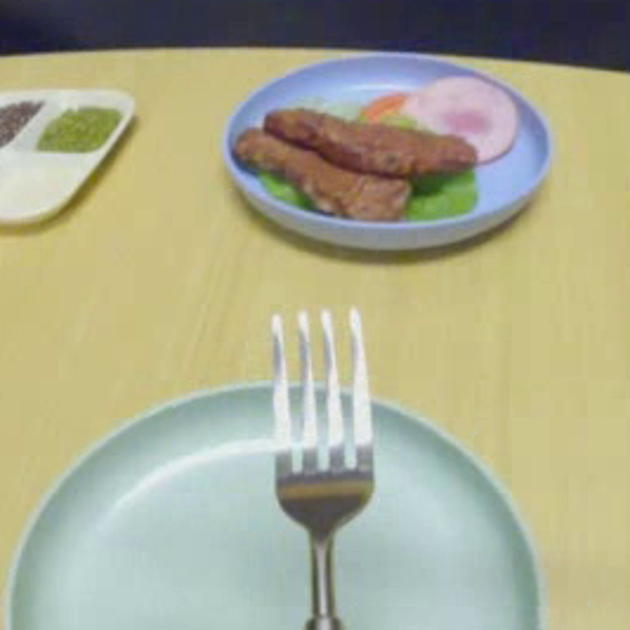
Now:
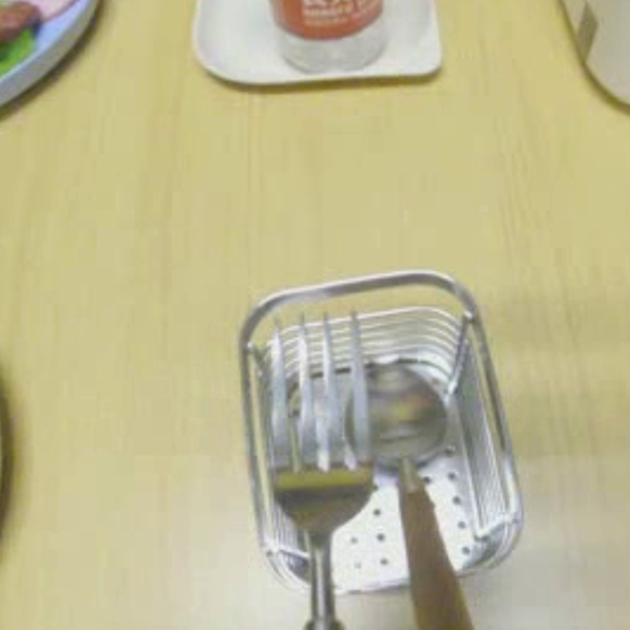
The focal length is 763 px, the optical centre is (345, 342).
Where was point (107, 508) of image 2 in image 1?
out of view
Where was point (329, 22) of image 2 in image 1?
out of view
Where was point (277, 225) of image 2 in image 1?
out of view
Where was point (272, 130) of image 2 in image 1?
out of view
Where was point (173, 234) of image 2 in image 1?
out of view
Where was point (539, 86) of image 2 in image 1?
out of view
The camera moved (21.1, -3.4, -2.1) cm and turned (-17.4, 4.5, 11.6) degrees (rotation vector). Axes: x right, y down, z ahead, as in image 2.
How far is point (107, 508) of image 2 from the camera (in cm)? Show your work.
Match in image 1: out of view, so can't triangulate
Estimated depth ≈ 31.4 cm
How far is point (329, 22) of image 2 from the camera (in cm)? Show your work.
Match in image 1: out of view, so can't triangulate
Estimated depth ≈ 34.9 cm
